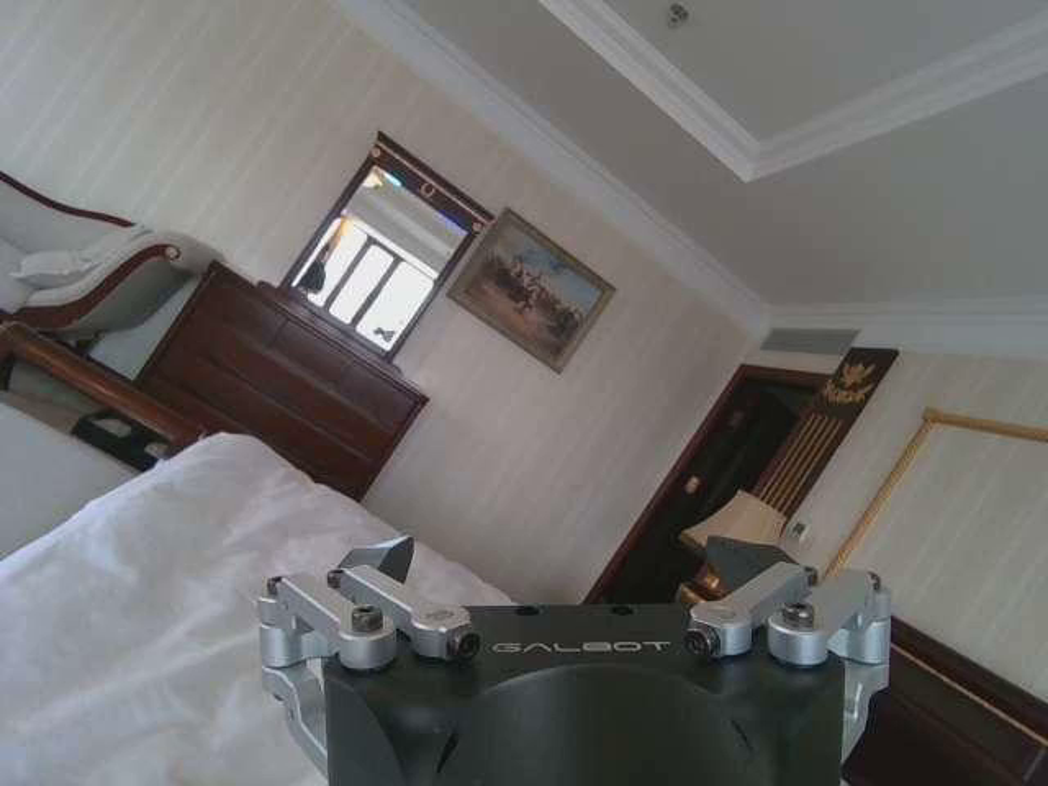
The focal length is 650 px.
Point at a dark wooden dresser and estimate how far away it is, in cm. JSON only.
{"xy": [246, 361], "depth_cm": 292.6}
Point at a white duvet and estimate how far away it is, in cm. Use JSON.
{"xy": [128, 645], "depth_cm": 66.8}
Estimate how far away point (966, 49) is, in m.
1.785
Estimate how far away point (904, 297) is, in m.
2.940
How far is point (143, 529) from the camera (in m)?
0.883
